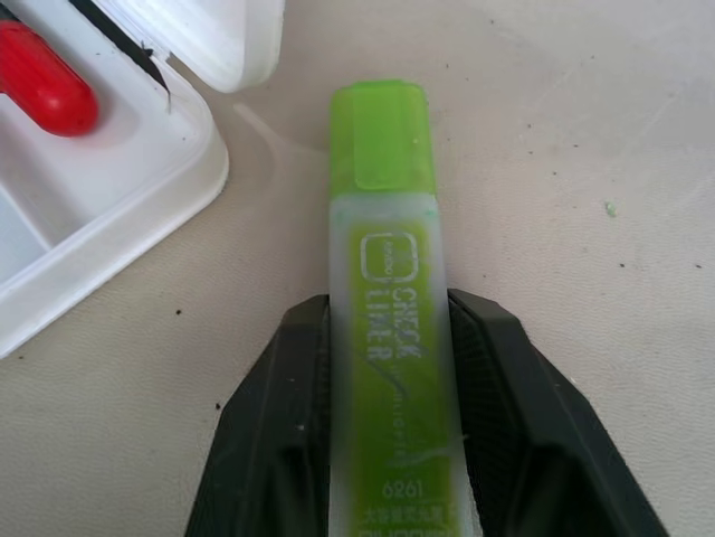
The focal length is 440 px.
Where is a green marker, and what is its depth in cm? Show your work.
Position in the image: (385, 303)
Endpoints: (332, 308), (448, 308)
Size in the image = 448 − 332 = 116 px
Physical size ≈ 2.2 cm
Depth = focal length × physical size / size in the image = 440 × 2.2 / 116 = 8.3 cm
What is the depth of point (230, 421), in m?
0.062
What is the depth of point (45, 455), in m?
0.088
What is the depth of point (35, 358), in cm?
9.4
